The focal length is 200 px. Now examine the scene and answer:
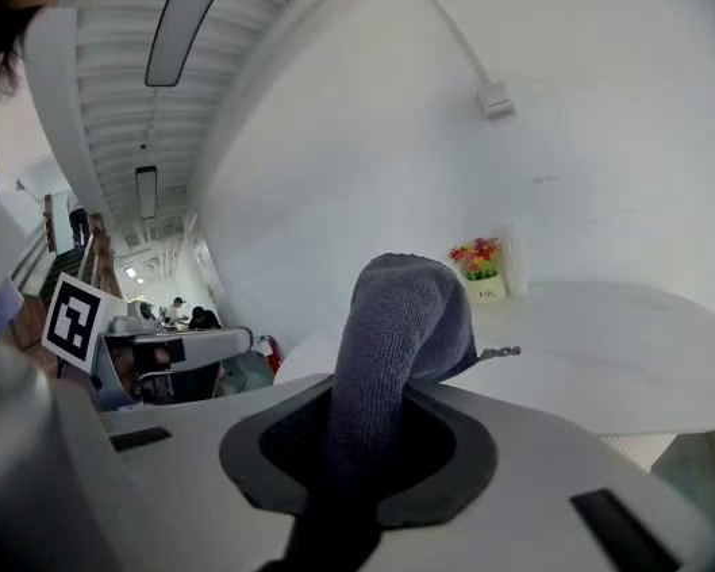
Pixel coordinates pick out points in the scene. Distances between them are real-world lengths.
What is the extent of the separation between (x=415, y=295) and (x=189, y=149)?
9.245 ft

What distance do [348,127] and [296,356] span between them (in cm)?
90.5

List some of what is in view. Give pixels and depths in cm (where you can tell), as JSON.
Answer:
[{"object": "table", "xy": [629, 354]}, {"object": "cloth", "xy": [400, 326], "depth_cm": 9.4}]

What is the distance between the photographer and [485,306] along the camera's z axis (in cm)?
55.5

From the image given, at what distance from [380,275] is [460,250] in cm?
56.5

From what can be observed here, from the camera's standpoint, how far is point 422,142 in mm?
583

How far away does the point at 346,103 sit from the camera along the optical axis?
66.0 cm

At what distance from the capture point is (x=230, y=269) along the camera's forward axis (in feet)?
6.653

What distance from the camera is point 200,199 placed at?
199.0 cm

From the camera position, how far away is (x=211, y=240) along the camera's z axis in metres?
2.147

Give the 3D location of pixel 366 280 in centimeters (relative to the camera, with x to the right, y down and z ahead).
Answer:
(0.5, -0.3, 11.5)

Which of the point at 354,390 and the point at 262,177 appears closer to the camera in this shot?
the point at 354,390

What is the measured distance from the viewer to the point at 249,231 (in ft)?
4.850

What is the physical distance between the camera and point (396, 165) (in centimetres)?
66.7

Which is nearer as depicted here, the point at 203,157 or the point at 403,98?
the point at 403,98

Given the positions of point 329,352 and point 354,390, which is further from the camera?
point 329,352

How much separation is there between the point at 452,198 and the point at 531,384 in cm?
57.2

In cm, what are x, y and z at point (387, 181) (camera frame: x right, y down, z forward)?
(11.1, -39.2, 71.3)
